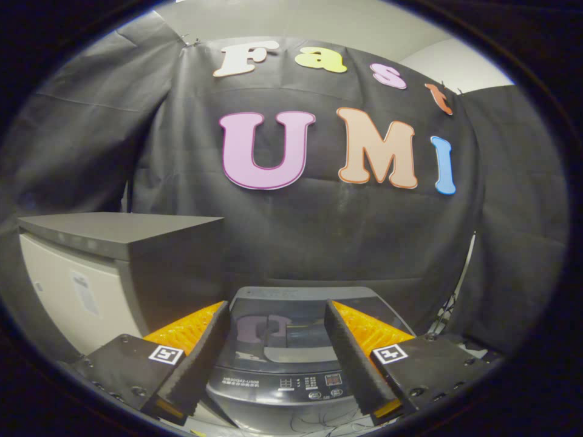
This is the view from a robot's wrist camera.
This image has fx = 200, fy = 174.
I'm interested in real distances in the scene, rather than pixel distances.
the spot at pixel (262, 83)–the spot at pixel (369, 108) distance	94 millimetres
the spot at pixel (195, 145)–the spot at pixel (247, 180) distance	53 millimetres
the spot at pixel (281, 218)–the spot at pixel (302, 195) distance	23 millimetres
